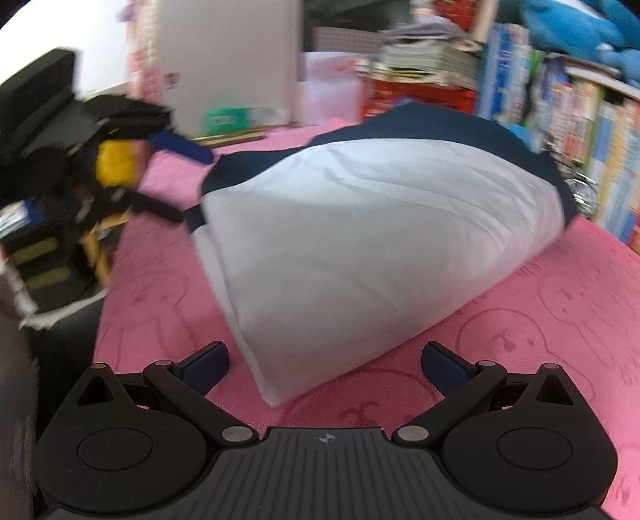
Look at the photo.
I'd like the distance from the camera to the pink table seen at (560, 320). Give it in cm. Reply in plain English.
The pink table seen at (560, 320) sits 17.6 centimetres from the camera.
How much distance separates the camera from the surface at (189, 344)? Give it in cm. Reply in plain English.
The surface at (189, 344) appears at a camera distance of 16.2 centimetres.
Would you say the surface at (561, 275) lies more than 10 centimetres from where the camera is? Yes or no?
Yes
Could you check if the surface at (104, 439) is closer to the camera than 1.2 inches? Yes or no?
No
